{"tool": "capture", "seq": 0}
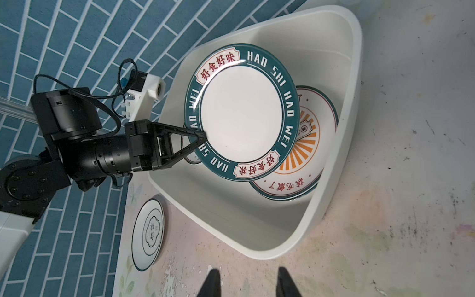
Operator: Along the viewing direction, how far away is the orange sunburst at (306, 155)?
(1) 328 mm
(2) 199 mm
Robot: 1
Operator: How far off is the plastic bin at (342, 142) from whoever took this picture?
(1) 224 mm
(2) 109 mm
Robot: 1
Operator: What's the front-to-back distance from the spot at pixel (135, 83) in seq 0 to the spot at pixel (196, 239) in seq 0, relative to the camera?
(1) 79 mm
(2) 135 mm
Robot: 2
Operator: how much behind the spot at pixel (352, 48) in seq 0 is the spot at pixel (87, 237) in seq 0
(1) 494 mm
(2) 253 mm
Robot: 1
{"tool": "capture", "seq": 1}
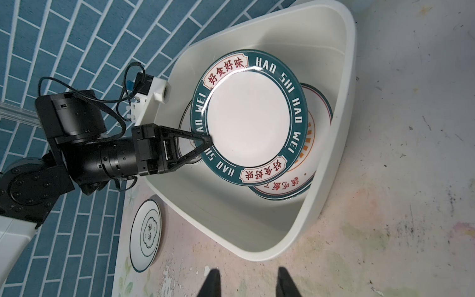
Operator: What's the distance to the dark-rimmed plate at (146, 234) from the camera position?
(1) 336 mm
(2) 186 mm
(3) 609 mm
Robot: 3
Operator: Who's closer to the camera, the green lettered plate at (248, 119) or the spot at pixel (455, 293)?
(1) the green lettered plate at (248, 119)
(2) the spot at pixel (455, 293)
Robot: 2
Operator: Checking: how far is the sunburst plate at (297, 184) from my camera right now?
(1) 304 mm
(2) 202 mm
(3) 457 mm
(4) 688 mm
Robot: 1
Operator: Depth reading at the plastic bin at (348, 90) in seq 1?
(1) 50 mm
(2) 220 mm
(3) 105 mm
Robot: 2
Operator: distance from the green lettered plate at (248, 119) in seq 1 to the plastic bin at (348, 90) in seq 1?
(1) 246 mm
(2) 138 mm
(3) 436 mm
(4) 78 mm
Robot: 2
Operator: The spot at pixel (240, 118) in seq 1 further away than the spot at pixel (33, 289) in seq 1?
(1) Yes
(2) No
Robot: 2
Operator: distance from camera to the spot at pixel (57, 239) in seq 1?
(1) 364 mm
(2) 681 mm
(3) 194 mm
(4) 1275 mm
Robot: 2
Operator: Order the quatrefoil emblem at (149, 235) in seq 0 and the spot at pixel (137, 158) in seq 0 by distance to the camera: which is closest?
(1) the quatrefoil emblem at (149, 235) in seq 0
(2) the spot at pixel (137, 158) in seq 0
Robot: 2
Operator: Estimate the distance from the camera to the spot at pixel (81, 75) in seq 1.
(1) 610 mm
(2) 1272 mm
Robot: 1
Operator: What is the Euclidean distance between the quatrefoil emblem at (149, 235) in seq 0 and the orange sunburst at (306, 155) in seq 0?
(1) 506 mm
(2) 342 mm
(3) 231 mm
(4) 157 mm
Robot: 1
